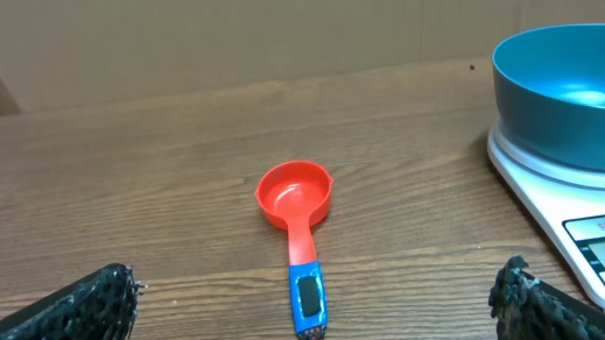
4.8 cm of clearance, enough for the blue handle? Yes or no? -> yes
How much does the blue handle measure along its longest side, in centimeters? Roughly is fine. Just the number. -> 5
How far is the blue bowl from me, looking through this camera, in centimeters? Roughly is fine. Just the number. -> 36
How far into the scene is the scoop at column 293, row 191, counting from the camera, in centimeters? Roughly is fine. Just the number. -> 34
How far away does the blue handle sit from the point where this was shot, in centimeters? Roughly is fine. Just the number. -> 26
